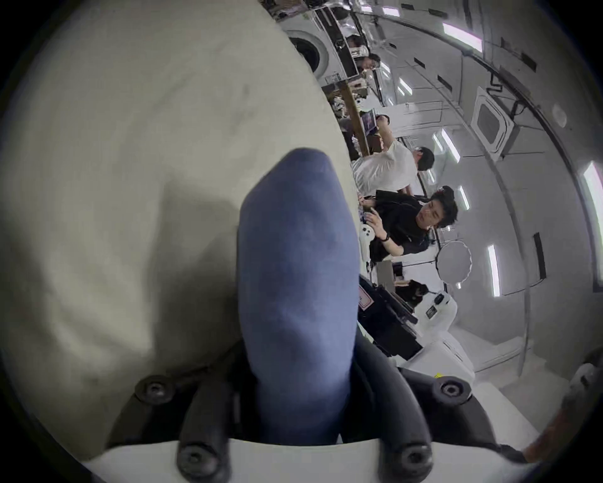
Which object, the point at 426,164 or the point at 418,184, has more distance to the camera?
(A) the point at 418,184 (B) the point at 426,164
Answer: A
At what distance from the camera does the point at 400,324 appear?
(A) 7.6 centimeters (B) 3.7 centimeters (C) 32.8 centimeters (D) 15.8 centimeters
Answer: D
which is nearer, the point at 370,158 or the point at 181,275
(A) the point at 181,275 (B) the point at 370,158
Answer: A
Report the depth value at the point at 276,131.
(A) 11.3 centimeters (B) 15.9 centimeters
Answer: B
